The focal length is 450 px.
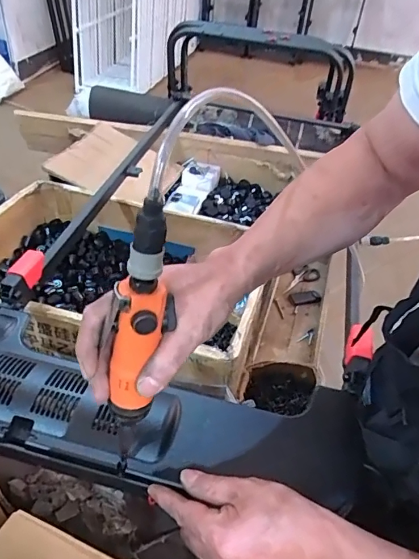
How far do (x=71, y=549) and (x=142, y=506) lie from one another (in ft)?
0.332

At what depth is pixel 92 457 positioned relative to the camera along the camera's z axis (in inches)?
18.12

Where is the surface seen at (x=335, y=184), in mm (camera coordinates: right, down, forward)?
(128, -96, 460)

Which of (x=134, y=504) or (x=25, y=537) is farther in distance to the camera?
(x=134, y=504)

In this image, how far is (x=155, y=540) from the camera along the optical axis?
46.4cm

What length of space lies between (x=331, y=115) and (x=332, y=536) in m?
1.154

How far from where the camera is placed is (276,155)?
116.3cm

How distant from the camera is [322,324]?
96.2 centimetres

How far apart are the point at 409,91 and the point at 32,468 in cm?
53.0

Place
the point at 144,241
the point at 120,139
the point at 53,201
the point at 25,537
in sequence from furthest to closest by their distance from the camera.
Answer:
the point at 120,139
the point at 53,201
the point at 25,537
the point at 144,241

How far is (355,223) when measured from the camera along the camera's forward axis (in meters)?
0.476

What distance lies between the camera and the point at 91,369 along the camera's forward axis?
356mm

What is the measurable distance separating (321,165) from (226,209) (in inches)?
24.80

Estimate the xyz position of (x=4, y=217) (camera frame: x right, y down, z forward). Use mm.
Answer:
(-394, -120, 871)

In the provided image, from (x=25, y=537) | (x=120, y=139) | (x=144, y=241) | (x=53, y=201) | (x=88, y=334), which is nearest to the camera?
(x=144, y=241)

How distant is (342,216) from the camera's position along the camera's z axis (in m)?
0.460

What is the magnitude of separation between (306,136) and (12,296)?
893 mm

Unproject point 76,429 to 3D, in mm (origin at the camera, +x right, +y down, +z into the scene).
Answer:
(-139, 158, 476)

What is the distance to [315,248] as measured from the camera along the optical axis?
45.8cm

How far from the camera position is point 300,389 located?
2.578 ft

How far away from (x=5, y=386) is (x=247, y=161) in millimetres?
858

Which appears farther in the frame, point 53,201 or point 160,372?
point 53,201

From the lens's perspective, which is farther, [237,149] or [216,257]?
[237,149]
